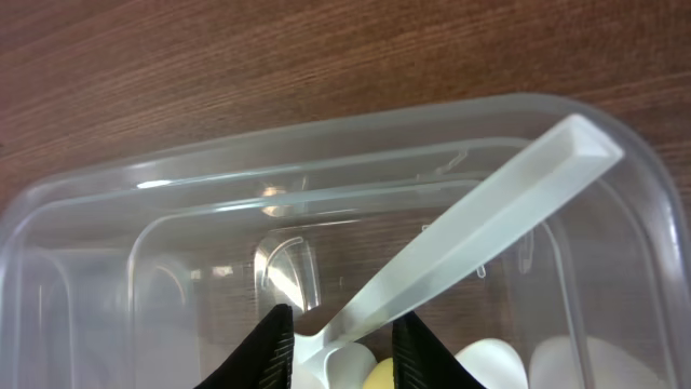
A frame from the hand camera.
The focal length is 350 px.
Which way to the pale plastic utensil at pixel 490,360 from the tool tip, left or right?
right

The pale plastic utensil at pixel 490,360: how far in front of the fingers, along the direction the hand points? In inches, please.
1 in

